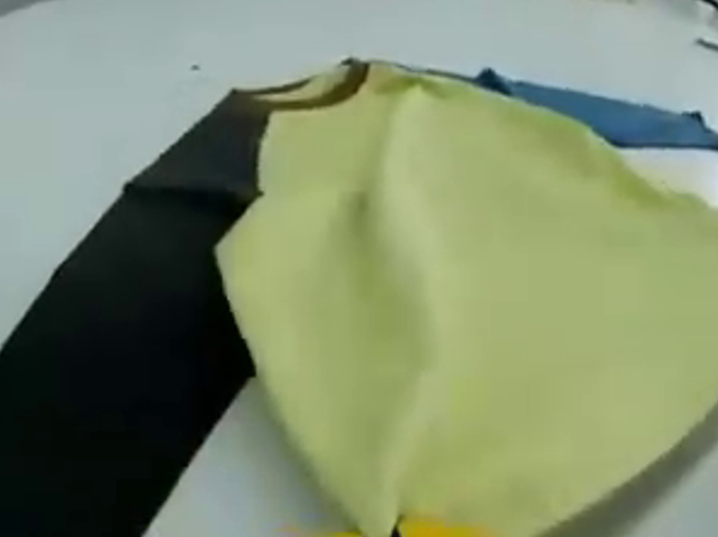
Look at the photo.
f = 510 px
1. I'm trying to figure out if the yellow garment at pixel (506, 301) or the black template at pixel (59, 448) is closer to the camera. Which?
The black template, by the look of it.
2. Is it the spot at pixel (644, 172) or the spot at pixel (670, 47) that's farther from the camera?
The more distant is the spot at pixel (670, 47).
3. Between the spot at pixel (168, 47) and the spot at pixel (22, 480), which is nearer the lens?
The spot at pixel (22, 480) is nearer the lens.
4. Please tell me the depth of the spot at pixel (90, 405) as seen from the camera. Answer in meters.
The camera is 0.192 m from the spot at pixel (90, 405).
